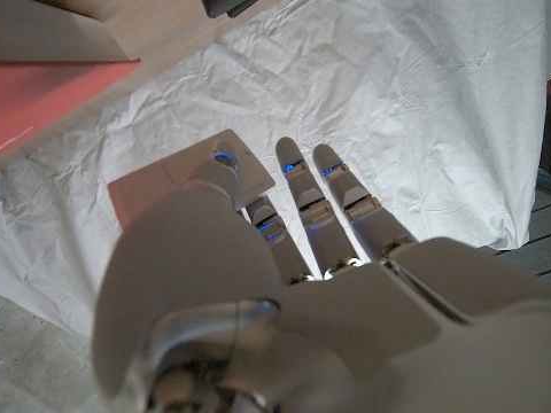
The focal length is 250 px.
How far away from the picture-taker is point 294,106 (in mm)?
682

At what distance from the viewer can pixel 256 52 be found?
0.627 metres

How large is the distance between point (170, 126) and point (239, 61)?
0.764 feet

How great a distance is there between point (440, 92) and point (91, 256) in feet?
3.650

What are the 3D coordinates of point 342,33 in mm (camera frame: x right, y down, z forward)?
(150, -368, 633)

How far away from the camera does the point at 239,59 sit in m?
0.627

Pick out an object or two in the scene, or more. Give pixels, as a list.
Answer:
- calculator (158, 188)

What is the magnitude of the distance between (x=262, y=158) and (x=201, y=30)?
349 millimetres

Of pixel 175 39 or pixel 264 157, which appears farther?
pixel 264 157

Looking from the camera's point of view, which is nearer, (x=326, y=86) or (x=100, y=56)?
(x=100, y=56)

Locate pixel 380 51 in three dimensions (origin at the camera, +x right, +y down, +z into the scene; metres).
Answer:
(0.243, -0.338, 0.656)

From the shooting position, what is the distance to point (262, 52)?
62.9 cm

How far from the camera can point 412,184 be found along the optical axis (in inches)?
31.52

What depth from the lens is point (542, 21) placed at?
2.174ft

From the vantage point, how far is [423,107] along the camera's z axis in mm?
715

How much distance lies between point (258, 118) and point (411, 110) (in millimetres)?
393

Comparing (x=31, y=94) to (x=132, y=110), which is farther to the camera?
(x=132, y=110)

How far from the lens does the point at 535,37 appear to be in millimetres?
676
